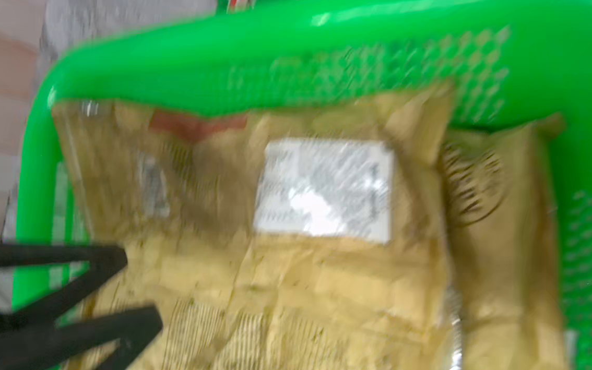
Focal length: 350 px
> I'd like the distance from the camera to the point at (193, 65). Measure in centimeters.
20.9 centimeters
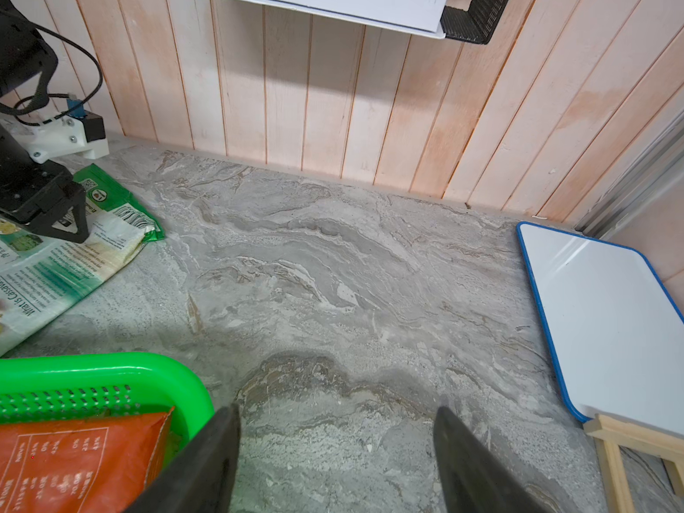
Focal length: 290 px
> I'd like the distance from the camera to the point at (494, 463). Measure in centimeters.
6.9 centimeters
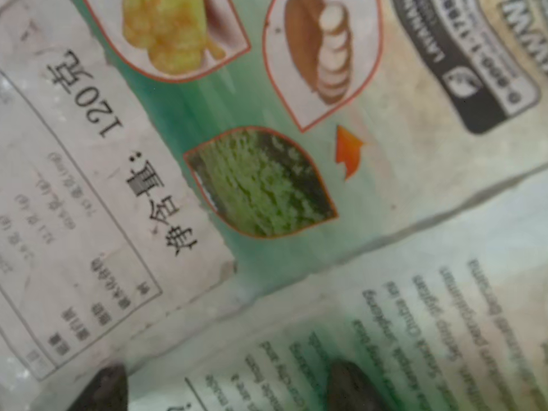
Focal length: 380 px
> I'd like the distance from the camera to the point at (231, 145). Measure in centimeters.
8.1 centimeters
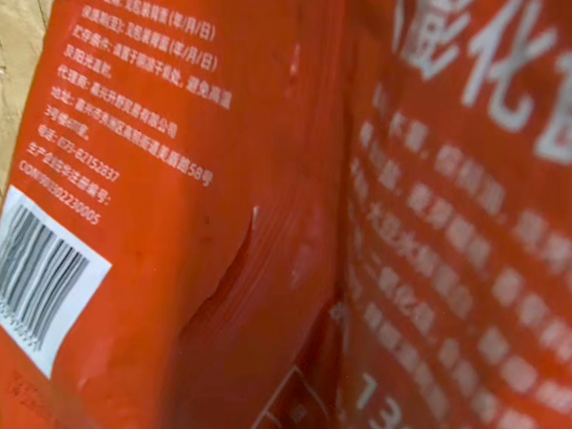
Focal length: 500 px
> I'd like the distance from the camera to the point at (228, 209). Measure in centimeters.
9.4 centimeters
